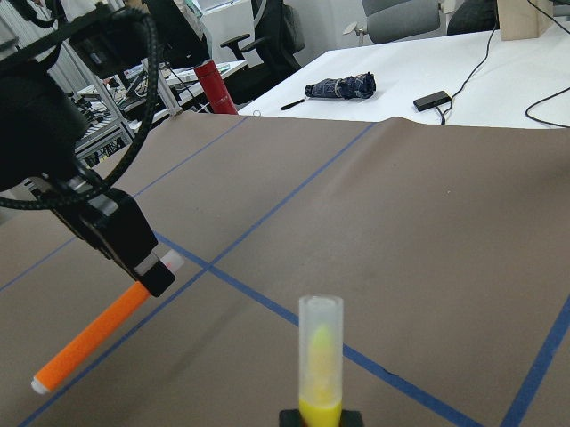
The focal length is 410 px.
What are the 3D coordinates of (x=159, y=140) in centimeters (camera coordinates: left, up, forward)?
(35.7, 20.5, 117.0)

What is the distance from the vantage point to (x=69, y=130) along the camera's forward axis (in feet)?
0.84

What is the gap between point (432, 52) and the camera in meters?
1.22

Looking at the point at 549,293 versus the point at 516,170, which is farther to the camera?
the point at 516,170

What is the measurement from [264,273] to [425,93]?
0.71 meters

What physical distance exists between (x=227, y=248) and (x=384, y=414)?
337mm

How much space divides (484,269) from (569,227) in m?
0.09

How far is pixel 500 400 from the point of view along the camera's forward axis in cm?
30.2

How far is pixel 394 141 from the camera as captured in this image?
661 millimetres

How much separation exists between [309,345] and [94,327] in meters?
0.22

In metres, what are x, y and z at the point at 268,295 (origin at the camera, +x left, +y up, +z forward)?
(0.020, -0.099, 0.486)

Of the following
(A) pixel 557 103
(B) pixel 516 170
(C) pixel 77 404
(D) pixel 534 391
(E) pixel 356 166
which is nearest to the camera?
(D) pixel 534 391

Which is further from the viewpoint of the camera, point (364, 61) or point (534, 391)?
point (364, 61)

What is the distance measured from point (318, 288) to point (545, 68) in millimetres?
786

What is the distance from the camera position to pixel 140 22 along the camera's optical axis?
0.26 metres

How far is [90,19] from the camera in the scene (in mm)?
252

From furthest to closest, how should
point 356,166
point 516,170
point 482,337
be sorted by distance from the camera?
point 356,166, point 516,170, point 482,337

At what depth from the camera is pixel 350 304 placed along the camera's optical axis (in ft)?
1.41

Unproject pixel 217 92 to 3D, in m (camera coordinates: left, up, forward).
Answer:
(0.199, 0.351, 1.211)

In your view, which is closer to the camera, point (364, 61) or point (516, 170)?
point (516, 170)

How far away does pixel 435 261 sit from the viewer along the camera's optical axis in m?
0.43

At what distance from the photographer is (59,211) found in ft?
0.93

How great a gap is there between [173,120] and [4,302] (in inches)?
28.51
